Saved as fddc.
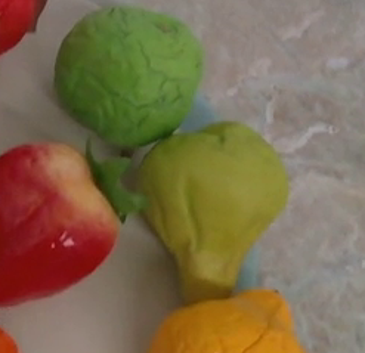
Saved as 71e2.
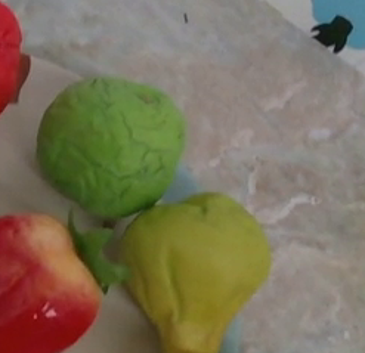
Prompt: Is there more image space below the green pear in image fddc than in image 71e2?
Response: yes

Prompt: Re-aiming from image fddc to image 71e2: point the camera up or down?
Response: up

